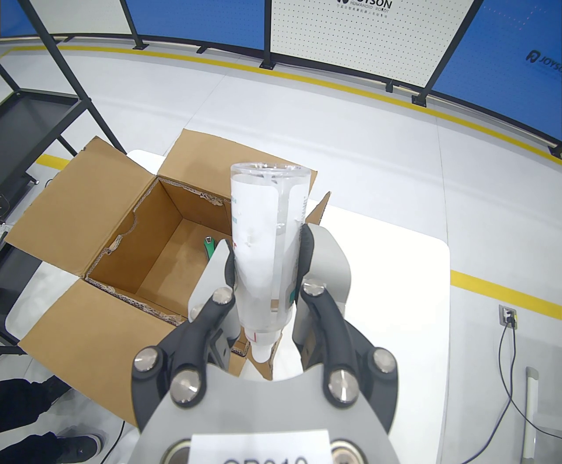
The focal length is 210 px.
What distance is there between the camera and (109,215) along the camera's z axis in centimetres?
36.8

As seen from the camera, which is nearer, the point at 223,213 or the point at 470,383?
the point at 223,213

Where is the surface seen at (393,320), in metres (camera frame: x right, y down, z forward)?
(0.268, 0.197, 0.470)

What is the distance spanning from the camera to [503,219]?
1.360m

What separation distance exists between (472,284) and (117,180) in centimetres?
168.8

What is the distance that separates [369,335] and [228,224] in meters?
0.396

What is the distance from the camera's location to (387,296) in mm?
492

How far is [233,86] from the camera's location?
1874mm

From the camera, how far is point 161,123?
163.6cm

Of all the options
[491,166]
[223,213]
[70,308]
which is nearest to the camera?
[70,308]

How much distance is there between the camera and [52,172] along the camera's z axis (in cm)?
137.6

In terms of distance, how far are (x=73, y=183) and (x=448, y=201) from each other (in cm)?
187.4

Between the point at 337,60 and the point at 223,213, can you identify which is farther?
the point at 337,60

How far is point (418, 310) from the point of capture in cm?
48.0

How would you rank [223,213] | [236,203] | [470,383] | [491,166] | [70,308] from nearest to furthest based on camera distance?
1. [236,203]
2. [70,308]
3. [223,213]
4. [470,383]
5. [491,166]

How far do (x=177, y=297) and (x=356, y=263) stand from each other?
0.425 metres

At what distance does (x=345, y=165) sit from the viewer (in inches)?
59.26

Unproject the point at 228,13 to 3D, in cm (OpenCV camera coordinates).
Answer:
(-41.5, -202.5, 177.9)

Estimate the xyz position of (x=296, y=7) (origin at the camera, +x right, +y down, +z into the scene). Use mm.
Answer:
(185, -1861, 1580)

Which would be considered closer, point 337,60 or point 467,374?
point 467,374

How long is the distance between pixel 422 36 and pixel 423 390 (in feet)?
7.568

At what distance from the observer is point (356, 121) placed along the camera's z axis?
1.706m

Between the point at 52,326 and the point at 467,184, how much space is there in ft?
7.128
